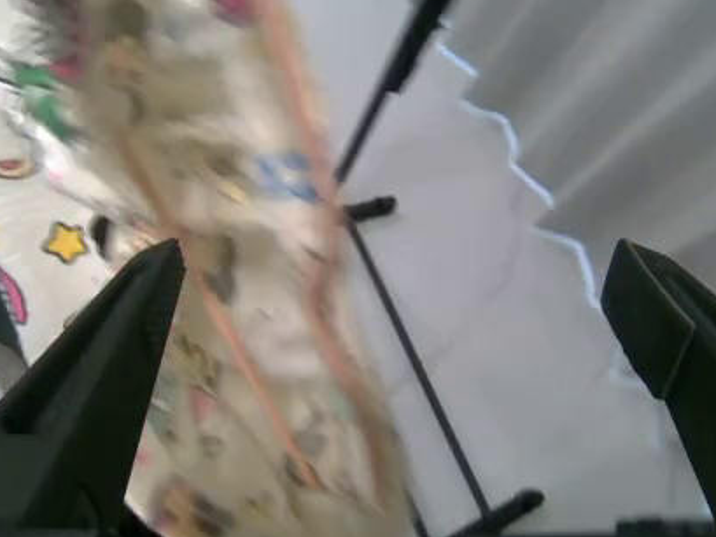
Out of the spot at (x=461, y=196) and the spot at (x=450, y=446), which is closer in?
(A) the spot at (x=450, y=446)
(B) the spot at (x=461, y=196)
Answer: (A)
Identify whichever of the spot at (x=461, y=153) and the spot at (x=578, y=35) lies farther from the camera.
(A) the spot at (x=461, y=153)
(B) the spot at (x=578, y=35)
Answer: (A)
Give an estimate of the distance between the spot at (x=578, y=35) and the spot at (x=688, y=132).
(A) 0.19 m
(B) 0.34 m
Answer: (B)
Does the spot at (x=688, y=132) or the spot at (x=454, y=237) sit farther from the camera?
(A) the spot at (x=454, y=237)
(B) the spot at (x=688, y=132)
Answer: (A)
